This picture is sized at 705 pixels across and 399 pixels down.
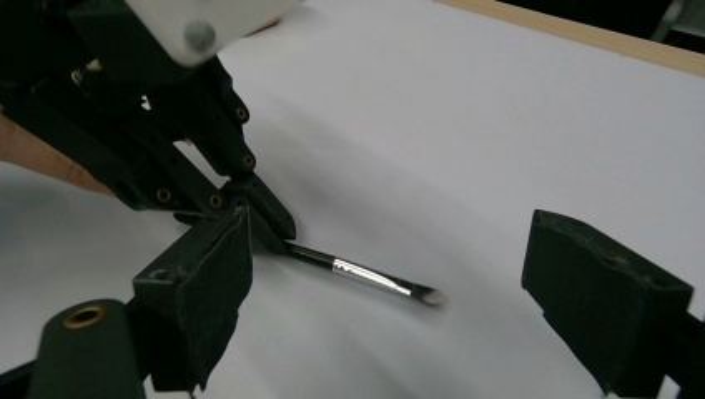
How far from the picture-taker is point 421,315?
0.565ft

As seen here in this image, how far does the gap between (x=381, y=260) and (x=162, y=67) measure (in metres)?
0.134

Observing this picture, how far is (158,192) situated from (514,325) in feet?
0.542

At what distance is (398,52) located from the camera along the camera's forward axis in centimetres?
34.0

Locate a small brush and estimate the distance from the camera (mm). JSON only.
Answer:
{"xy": [366, 275], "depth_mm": 185}

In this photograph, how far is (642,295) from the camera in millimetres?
63

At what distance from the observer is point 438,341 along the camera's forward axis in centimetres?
16.3

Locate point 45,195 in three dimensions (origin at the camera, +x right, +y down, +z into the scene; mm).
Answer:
(-201, -3, 235)

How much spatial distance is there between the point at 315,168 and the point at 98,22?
152 millimetres

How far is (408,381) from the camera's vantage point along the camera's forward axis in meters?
0.153

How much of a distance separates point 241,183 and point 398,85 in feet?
0.587

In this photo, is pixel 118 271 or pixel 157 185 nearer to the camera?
pixel 157 185

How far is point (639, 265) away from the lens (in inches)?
2.71

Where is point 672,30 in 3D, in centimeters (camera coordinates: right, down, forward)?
(115.0, -60.4, 129.1)

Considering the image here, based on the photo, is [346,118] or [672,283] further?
[346,118]

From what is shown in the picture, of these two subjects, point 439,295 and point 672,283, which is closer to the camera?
point 672,283

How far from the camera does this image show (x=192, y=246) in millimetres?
74

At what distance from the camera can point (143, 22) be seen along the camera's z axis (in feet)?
0.310
